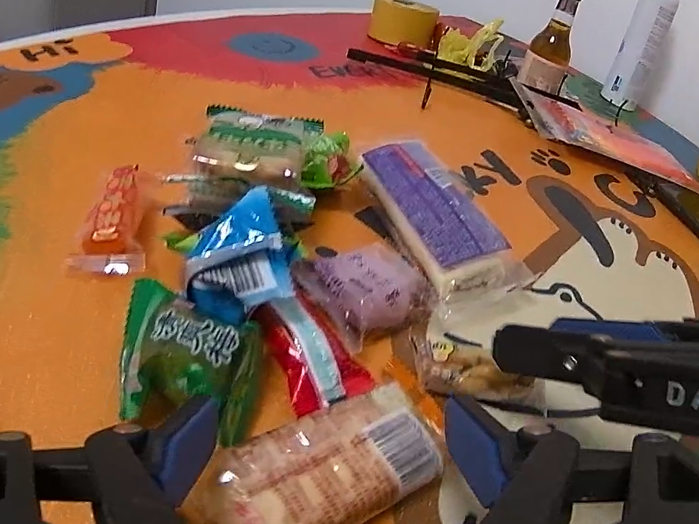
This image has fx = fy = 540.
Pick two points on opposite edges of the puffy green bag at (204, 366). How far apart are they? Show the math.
True size ~ 5.0 cm
Edges: (122, 347), (258, 379)
Apparent size = sqrt((258 - 122)**2 + (379 - 347)**2) = 140 px
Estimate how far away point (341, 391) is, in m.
0.205
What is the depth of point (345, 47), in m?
0.561
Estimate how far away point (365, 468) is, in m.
0.164
